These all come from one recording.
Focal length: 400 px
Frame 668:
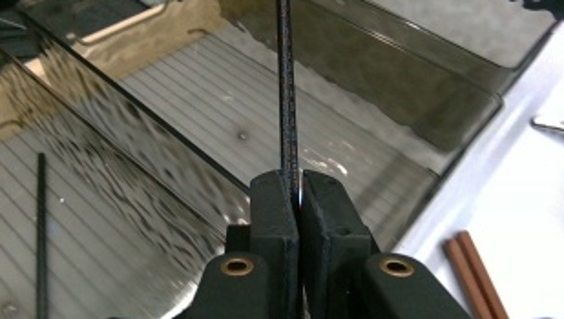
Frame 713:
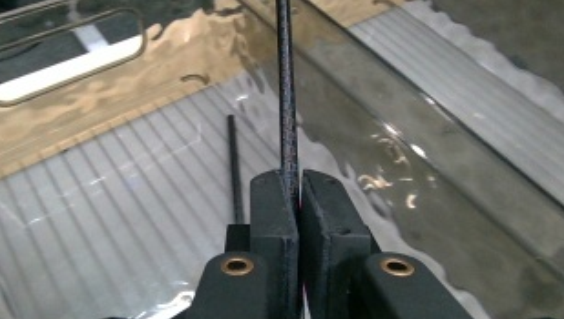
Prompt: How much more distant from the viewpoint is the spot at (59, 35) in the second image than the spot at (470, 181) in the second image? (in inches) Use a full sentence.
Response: Subtracting the depth of the spot at (470, 181) in the second image from that of the spot at (59, 35) in the second image gives 1.1 in.

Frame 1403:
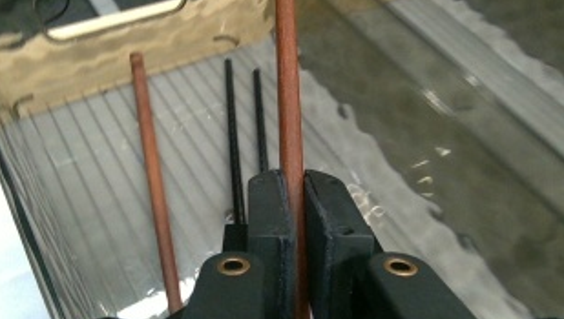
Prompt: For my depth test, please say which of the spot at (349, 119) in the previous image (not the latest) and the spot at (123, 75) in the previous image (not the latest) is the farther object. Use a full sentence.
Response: As for the spot at (349, 119) in the previous image (not the latest) and the spot at (123, 75) in the previous image (not the latest), the farther away is the spot at (123, 75) in the previous image (not the latest).

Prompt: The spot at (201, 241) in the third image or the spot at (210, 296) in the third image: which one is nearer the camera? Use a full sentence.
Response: Of the spot at (201, 241) in the third image and the spot at (210, 296) in the third image, the shallower in depth is the spot at (210, 296) in the third image.

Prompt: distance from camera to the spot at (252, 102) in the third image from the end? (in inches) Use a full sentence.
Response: Seen from the camera, the spot at (252, 102) in the third image from the end lies at a depth of 12.4 in.

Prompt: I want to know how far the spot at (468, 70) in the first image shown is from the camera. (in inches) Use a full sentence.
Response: Relative to the camera, the spot at (468, 70) in the first image shown sits at a depth of 10.0 in.

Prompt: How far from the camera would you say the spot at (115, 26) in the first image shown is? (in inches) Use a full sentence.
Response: The spot at (115, 26) in the first image shown lies at roughly 12.0 in from the camera.

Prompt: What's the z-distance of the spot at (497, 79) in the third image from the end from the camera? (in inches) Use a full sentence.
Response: The picture puts the spot at (497, 79) in the third image from the end at a depth of 9.8 in.

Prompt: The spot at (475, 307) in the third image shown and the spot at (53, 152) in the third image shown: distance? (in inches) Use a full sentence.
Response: The spot at (53, 152) in the third image shown lies at a distance from the spot at (475, 307) in the third image shown of about 9.1 in.

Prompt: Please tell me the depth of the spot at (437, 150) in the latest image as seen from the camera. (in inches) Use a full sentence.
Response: The spot at (437, 150) in the latest image appears at a camera distance of 6.9 in.

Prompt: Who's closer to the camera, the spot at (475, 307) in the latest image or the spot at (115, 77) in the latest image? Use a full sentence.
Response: Of the spot at (475, 307) in the latest image and the spot at (115, 77) in the latest image, the one in front from the camera's view is the spot at (475, 307) in the latest image.

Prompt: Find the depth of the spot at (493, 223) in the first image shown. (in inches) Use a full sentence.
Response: The picture puts the spot at (493, 223) in the first image shown at a depth of 10.7 in.

